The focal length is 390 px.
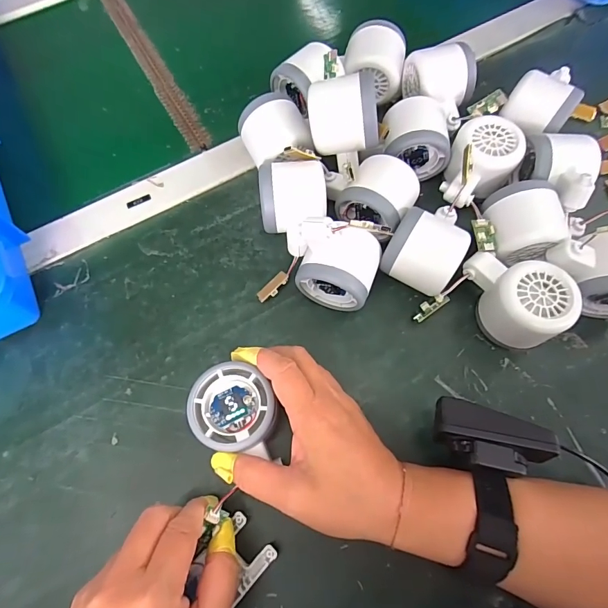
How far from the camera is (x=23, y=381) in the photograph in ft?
1.039

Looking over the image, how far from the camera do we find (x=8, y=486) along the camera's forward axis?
0.952 ft

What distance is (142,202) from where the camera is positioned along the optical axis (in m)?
0.375

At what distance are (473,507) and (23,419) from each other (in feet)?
1.074

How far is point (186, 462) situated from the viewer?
0.975ft

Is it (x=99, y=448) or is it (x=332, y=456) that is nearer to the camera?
(x=332, y=456)

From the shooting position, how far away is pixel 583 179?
30.4 cm

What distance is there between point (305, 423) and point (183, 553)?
0.328ft

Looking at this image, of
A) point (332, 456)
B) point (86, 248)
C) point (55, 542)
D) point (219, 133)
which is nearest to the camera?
point (332, 456)

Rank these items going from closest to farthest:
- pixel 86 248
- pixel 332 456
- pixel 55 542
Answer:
pixel 332 456 < pixel 55 542 < pixel 86 248

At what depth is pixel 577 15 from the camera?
448 millimetres

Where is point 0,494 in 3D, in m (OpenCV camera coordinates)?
(-0.225, 0.141, 0.288)

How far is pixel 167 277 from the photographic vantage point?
0.351 metres

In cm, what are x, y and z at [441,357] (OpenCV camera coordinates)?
(11.4, 4.4, 32.2)

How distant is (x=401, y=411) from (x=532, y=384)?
0.108 meters

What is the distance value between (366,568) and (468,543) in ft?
0.274

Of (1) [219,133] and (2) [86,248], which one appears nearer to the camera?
(2) [86,248]

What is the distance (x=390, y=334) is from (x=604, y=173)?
0.890 ft

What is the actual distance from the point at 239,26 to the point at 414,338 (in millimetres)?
416

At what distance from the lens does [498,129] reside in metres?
0.337

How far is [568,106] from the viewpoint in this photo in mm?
341

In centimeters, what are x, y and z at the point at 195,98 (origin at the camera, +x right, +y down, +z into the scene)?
(-11.7, -22.2, 42.1)

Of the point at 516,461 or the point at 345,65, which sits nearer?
the point at 516,461
